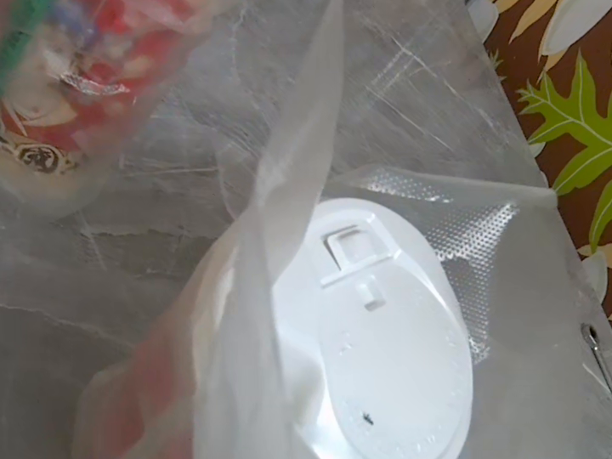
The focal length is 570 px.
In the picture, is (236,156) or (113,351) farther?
(236,156)

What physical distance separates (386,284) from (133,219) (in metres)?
0.23

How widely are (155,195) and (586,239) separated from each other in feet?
1.89

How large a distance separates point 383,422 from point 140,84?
188 mm

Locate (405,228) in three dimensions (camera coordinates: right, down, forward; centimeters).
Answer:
(3.1, 0.0, 17.4)

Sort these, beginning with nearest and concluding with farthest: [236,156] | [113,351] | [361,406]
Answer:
[361,406]
[113,351]
[236,156]

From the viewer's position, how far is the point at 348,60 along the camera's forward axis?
56.6cm

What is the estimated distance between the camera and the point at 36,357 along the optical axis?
0.931ft

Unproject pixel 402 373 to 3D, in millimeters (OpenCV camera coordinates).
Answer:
(26, 36, 146)

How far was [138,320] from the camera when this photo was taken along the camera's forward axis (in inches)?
12.62

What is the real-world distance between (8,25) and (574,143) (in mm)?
680

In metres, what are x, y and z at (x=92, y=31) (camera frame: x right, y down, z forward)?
(-0.078, -0.068, 0.236)

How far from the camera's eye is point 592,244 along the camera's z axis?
70.8 cm

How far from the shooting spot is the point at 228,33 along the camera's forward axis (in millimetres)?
483

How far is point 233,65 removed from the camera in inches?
18.38

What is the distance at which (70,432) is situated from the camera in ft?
0.90

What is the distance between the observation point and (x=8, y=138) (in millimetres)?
282

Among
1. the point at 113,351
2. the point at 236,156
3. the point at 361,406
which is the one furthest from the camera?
the point at 236,156

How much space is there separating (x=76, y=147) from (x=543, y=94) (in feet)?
2.17

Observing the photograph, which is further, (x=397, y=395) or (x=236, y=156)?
(x=236, y=156)

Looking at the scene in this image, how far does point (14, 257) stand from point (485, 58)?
63.9 centimetres

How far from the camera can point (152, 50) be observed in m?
0.25
